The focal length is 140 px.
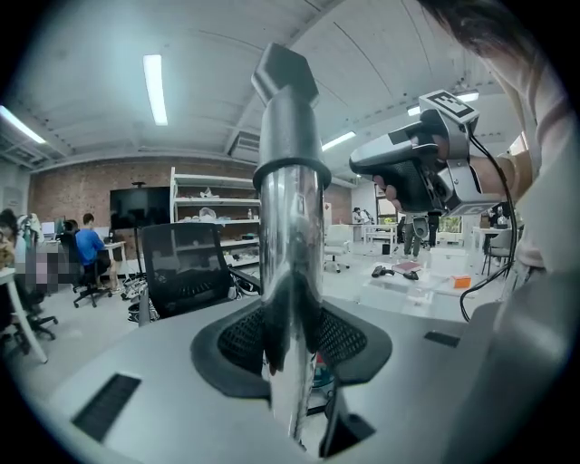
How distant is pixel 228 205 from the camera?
3166 mm

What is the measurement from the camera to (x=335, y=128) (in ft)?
8.454

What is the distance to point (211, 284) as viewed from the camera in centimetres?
80.3

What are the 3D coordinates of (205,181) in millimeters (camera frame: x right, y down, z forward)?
(-1754, -1003, 2532)

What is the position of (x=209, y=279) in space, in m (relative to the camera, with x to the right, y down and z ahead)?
(-0.519, 0.326, 0.798)

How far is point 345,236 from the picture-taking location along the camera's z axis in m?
2.779

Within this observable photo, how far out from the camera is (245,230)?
11.326 ft

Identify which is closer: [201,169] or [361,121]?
[361,121]

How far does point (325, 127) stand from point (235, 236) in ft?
10.914

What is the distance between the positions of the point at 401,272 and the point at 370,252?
3.083 m

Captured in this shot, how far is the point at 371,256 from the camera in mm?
3469

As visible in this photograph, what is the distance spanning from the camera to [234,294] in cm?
166.3

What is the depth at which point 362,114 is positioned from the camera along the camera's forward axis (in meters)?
2.038

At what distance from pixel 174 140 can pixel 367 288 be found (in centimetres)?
454.4

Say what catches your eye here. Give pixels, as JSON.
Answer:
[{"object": "white shelves", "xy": [213, 204]}, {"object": "vacuum wand", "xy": [290, 273]}, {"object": "brick wall", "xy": [82, 191]}, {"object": "chrome wand", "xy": [290, 236]}]

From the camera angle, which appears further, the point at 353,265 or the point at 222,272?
the point at 353,265

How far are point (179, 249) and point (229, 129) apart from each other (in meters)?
2.913

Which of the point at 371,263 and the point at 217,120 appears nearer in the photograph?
the point at 217,120
